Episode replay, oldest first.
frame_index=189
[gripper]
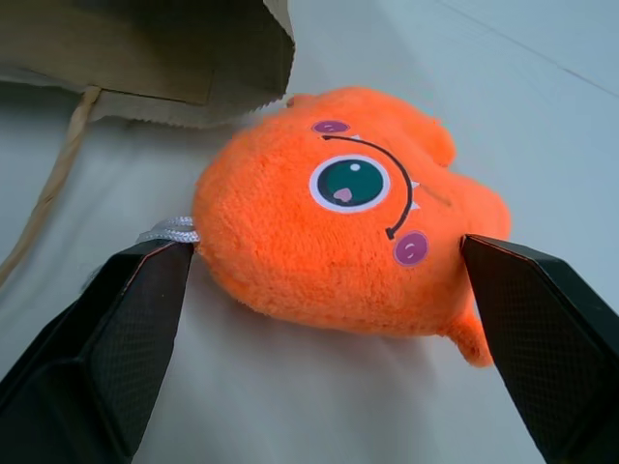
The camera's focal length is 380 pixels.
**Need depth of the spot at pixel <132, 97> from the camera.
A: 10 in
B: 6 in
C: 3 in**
B

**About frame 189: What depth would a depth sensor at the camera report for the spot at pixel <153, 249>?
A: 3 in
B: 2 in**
A

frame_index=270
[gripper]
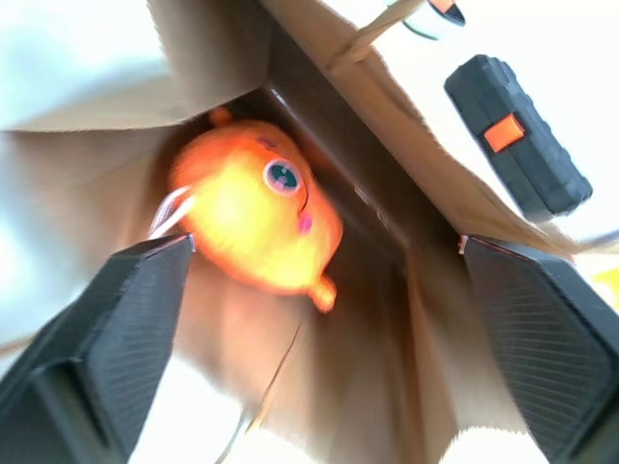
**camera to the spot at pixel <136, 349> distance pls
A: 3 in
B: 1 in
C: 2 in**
A

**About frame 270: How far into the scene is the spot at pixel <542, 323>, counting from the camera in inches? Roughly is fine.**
3 in

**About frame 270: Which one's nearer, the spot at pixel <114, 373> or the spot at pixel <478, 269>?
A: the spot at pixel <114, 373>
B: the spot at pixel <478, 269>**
A

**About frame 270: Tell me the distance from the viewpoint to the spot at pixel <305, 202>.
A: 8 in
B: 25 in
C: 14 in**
A

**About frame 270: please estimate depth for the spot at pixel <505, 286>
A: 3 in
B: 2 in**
A

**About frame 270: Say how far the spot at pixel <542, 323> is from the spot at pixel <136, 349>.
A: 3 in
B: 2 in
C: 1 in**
A

